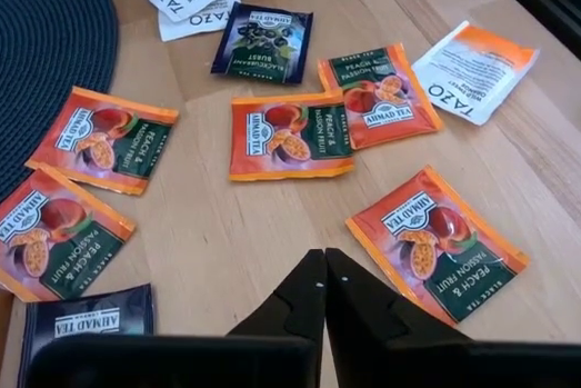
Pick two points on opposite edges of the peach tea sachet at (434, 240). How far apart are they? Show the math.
Physical size ≈ 7.4 cm
Edges: (392, 191), (485, 300)
Size in the image = √((485 − 392)² + (300 − 191)²) = 143 px
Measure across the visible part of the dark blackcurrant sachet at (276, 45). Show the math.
Physical size ≈ 6.3 cm
Edges: (224, 37), (306, 50)
Size in the image = √((306 − 224)² + (50 − 37)²) = 83 px
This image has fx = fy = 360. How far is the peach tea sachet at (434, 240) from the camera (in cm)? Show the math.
Depth = focal length × physical size ÷ size in the image = 360 × 7.4 ÷ 143 = 18.6 cm
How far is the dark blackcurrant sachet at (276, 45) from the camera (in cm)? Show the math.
Depth = focal length × physical size ÷ size in the image = 360 × 6.3 ÷ 83 = 27.3 cm
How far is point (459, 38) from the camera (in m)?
0.264
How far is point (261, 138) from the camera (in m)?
0.230
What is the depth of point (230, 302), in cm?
18.9
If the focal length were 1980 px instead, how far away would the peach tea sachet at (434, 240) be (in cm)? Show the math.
Depth = focal length × physical size ÷ size in the image = 1980 × 7.4 ÷ 143 = 102.5 cm
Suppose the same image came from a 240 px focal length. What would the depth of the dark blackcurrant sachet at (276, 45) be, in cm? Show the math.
Depth = focal length × physical size ÷ size in the image = 240 × 6.3 ÷ 83 = 18.2 cm
